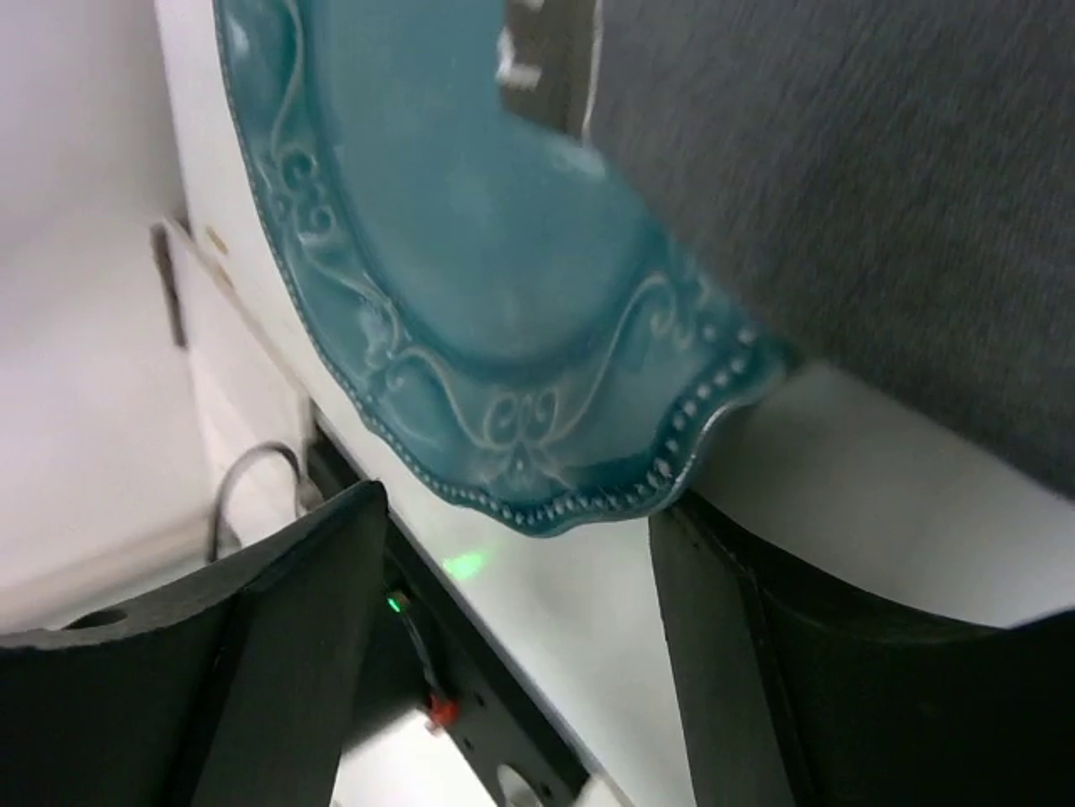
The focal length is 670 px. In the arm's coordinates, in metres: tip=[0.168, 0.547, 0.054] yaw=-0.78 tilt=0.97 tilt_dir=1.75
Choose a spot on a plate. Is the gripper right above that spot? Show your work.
Plate: at (494, 298)
Going straight down, the gripper lands at: (543, 483)
Offset right in the image ~ -0.027 m
Offset up in the image ~ 0.038 m
Image right, in the arm's axes = (cos(yaw), sin(yaw)) = (cos(-0.78), sin(-0.78)) = (0.711, -0.703)
Image up, in the arm's axes = (-sin(yaw), cos(yaw)) = (0.703, 0.711)
Move = offset right * image right + offset up * image up = -0.027 * (0.711, -0.703) + 0.038 * (0.703, 0.711) = (0.008, 0.046) m
Target = tip + move = (0.168, 0.547) + (0.008, 0.046) = (0.176, 0.593) m
Distance to move = sqrt(0.008**2 + 0.046**2) = 0.047 m
Lined up (within 0.02 m)? 0.047 >= 0.02, so no
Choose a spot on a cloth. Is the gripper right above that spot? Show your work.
Cloth: at (860, 160)
Going straight down, the gripper lands at: (543, 483)
Offset right in the image ~ 0.063 m
Offset up in the image ~ 0.070 m
Image right, in the arm's axes = (cos(yaw), sin(yaw)) = (cos(-0.78), sin(-0.78)) = (0.711, -0.703)
Image up, in the arm's axes = (-sin(yaw), cos(yaw)) = (0.703, 0.711)
Move = offset right * image right + offset up * image up = 0.063 * (0.711, -0.703) + 0.070 * (0.703, 0.711) = (0.094, 0.005) m
Target = tip + move = (0.168, 0.547) + (0.094, 0.005) = (0.262, 0.552) m
Distance to move = sqrt(0.094**2 + 0.005**2) = 0.094 m
Lined up (within 0.02 m)? 0.094 >= 0.02, so no
